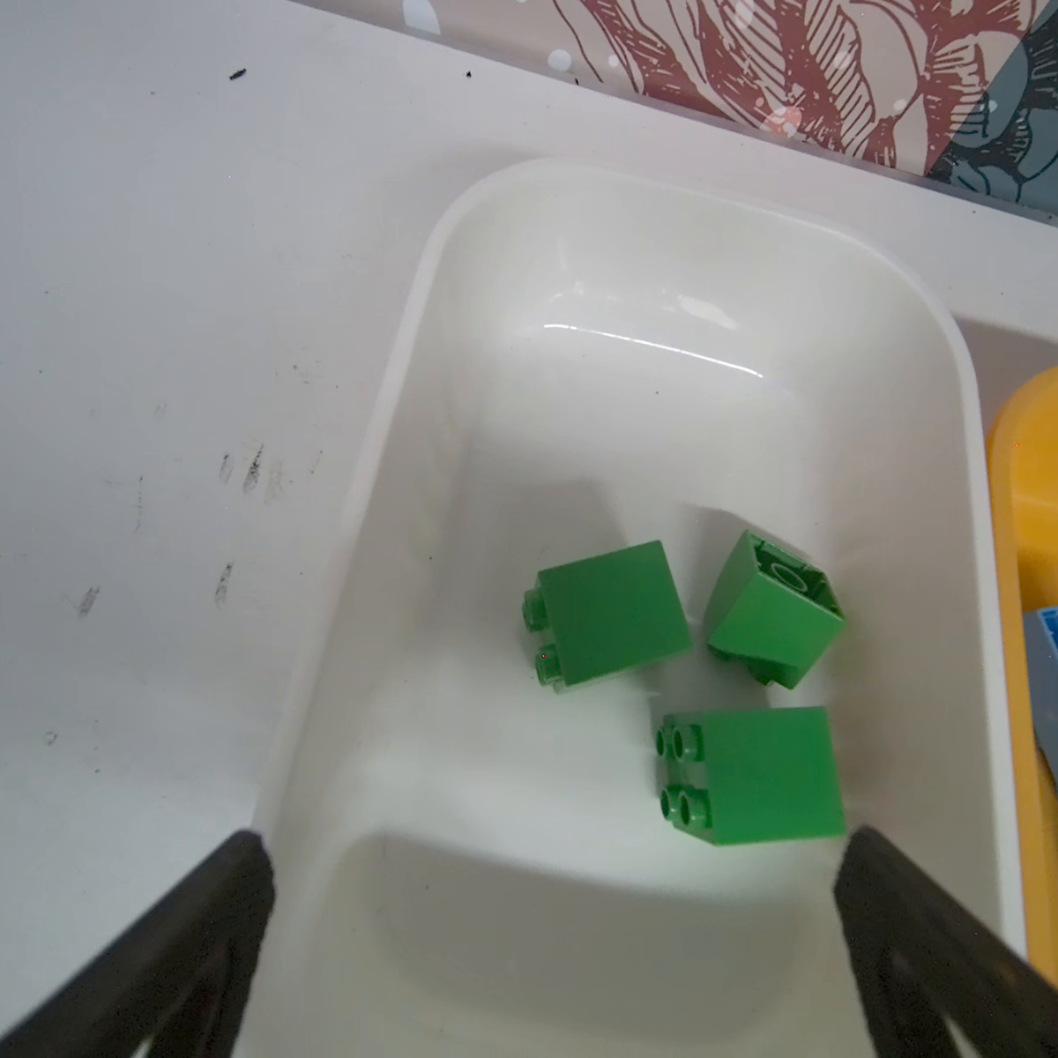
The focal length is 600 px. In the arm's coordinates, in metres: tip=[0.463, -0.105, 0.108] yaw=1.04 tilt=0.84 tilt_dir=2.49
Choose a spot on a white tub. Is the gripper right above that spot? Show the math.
White tub: pixel (622, 182)
Spot straight below the gripper: (502, 812)
Offset right in the image ≈ 0.028 m
Offset up in the image ≈ 0.171 m
Image right, in the arm's axes = (cos(yaw), sin(yaw)) = (cos(1.04), sin(1.04)) = (0.506, 0.862)
Image up, in the arm's axes = (-sin(yaw), cos(yaw)) = (-0.862, 0.506)
Move = offset right × image right + offset up × image up = 0.028 × (0.506, 0.862) + 0.171 × (-0.862, 0.506) = (-0.133, 0.111) m
New position = tip + move = (0.463, -0.105) + (-0.133, 0.111) = (0.330, 0.006) m
Distance to move = √((-0.133)² + 0.111²) = 0.173 m
Lined up (within 0.02 m)? 0.173 ≥ 0.02, so no
